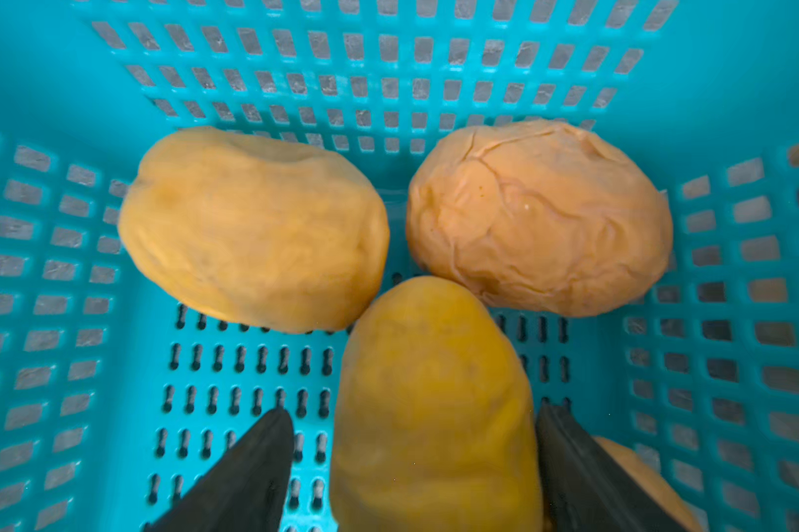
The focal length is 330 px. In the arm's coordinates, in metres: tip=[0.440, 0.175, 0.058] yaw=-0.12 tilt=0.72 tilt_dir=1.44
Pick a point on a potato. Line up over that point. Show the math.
Potato: at (539, 220)
Spot straight below the gripper: (416, 423)
Error right in the image ≈ 0.035 m
Error up in the image ≈ 0.053 m
Image right, in the arm's axes = (cos(yaw), sin(yaw)) = (cos(-0.12), sin(-0.12)) = (0.993, -0.120)
Image up, in the arm's axes = (-sin(yaw), cos(yaw)) = (0.120, 0.993)
Move = error right × image right + error up × image up = 0.035 × (0.993, -0.120) + 0.053 × (0.120, 0.993) = (0.041, 0.048) m
Goal = tip + move = (0.440, 0.175) + (0.041, 0.048) = (0.481, 0.223) m
Length of the move = √(0.041² + 0.048²) = 0.063 m
Lined up before the move (within 0.02 m)? 0.063 ≥ 0.02, so no
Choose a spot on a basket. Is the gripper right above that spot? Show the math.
Basket: at (717, 52)
Spot straight below the gripper: (416, 423)
Error right in the image ≈ 0.080 m
Error up in the image ≈ 0.092 m
Image right, in the arm's axes = (cos(yaw), sin(yaw)) = (cos(-0.12), sin(-0.12)) = (0.993, -0.120)
Image up, in the arm's axes = (-sin(yaw), cos(yaw)) = (0.120, 0.993)
Move = error right × image right + error up × image up = 0.080 × (0.993, -0.120) + 0.092 × (0.120, 0.993) = (0.090, 0.082) m
Goal = tip + move = (0.440, 0.175) + (0.090, 0.082) = (0.530, 0.257) m
Length of the move = √(0.090² + 0.082²) = 0.122 m
Lined up (within 0.02 m)? 0.122 ≥ 0.02, so no
